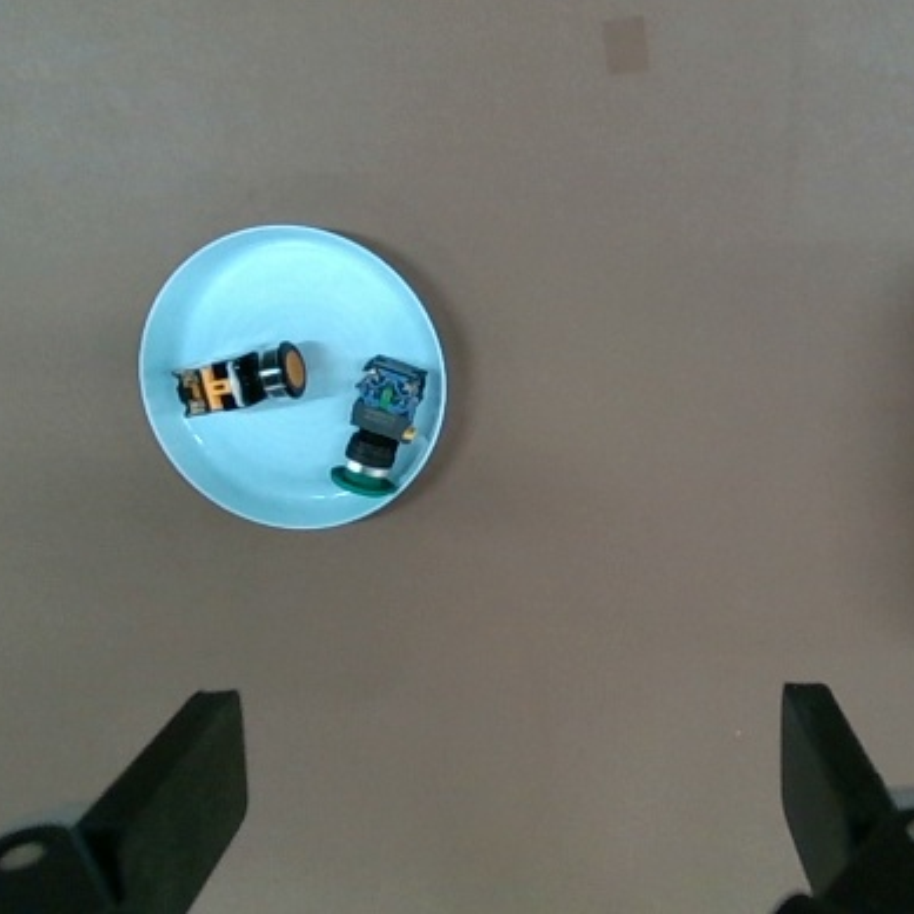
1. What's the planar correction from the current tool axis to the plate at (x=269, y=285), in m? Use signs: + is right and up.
(-0.174, 0.073)
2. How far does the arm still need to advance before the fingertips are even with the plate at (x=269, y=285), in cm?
38.8
